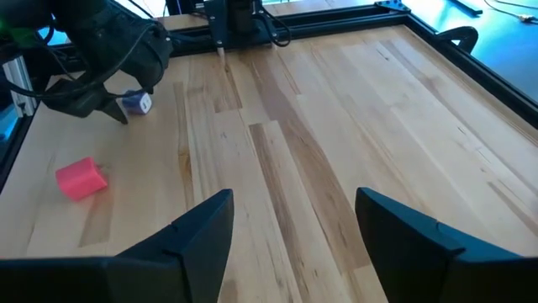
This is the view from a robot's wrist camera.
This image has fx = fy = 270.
**Swinging the camera left or right would put the charger farther from the centre of view. Which is it?
1: left 2: right**
2: right

**If the photo were flipped horizontally, which side would the charger be on, right or left?
1: left 2: right**
2: right

**If the camera were rotated 180 degrees about its viewing axis, would the pink block at pixel (x=81, y=178) appear to the left of the gripper?
1: no 2: yes**
1: no

